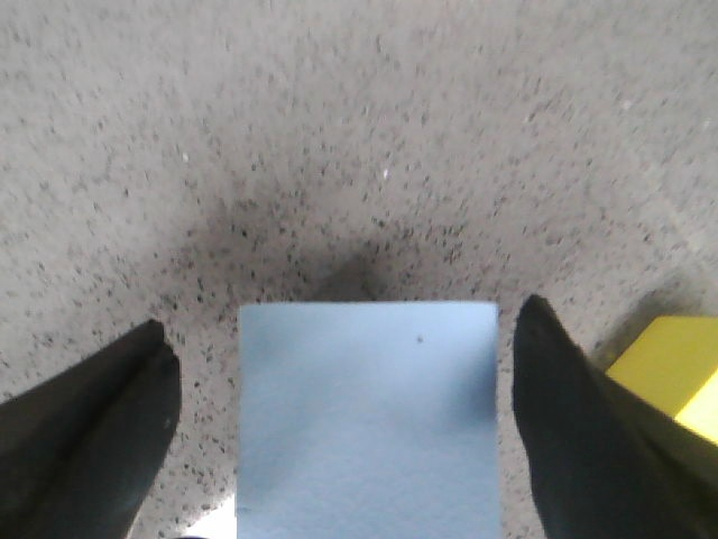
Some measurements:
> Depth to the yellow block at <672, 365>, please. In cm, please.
20.9 cm.
